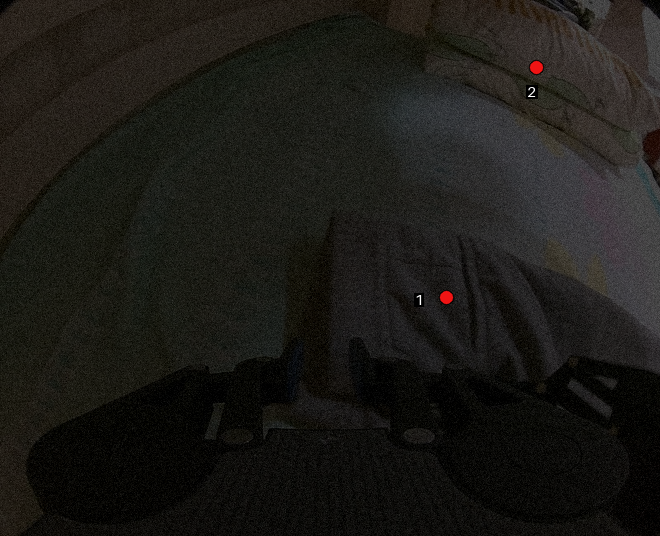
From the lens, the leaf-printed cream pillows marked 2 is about 40.7 cm away.
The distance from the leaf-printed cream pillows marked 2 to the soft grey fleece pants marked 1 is 61.8 cm.
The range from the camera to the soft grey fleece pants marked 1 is 20.5 cm.
